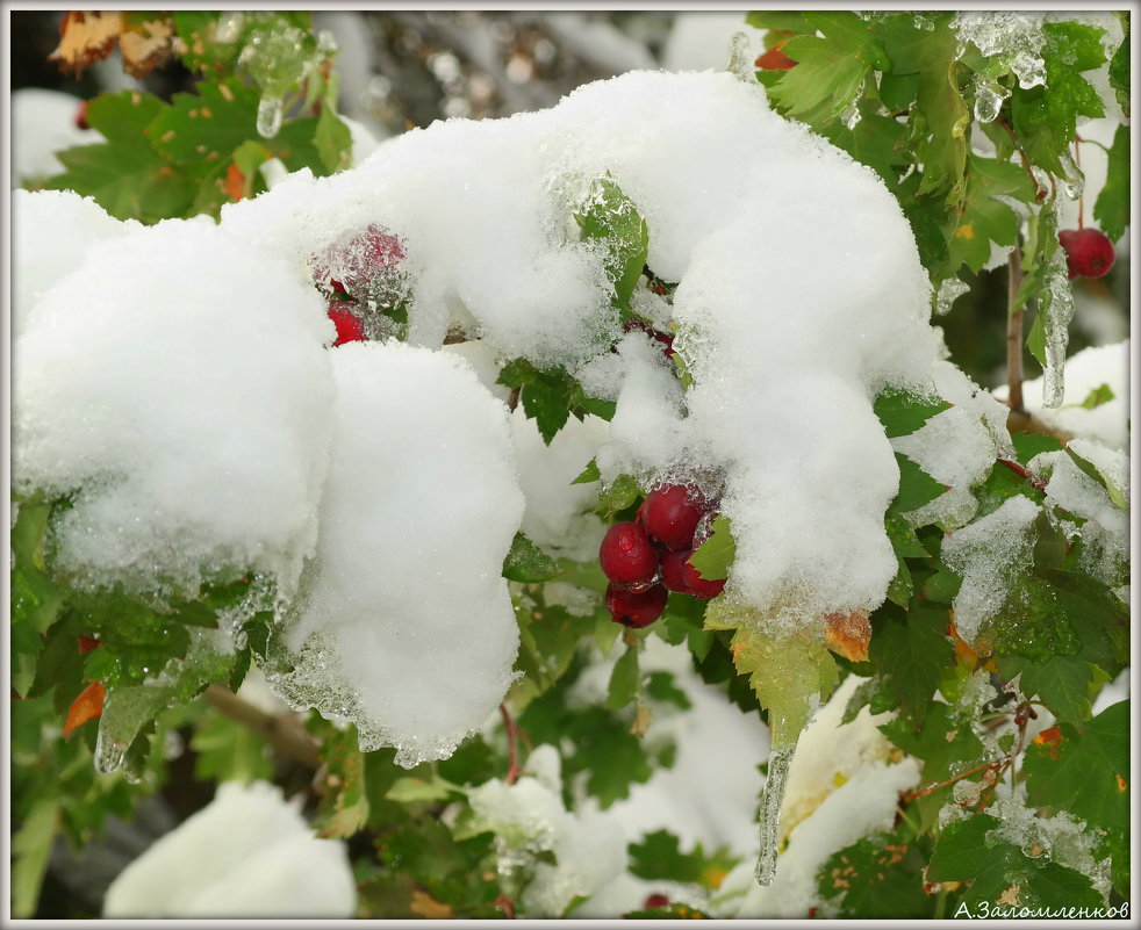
- How far back from the lens is the spot at 285,315 in cm?
- ~28.3 centimeters
- From the snow at 407,555, how far is the green leaf at 1059,93 in cm?
- ~17.6 centimeters
- Tell me the distance from the viewpoint to the green leaf at 1059,93. I need it in cm.
- ~35.1 centimeters
- Checking: how far is the spot at 188,426 from the spot at 856,585 in cm?
- ~12.3 centimeters
- Give me the range from the camera to the snow at 407,555. I need it in cm.
- ~29.3 centimeters
- Camera distance of the spot at 856,585 in cm?
- ~29.8 centimeters
- How far into the scene is the spot at 188,426, counting from the camera in cm?
- ~26.9 centimeters
- What's the z-distance of the spot at 372,665 from the camera in cm?
- ~30.0 centimeters
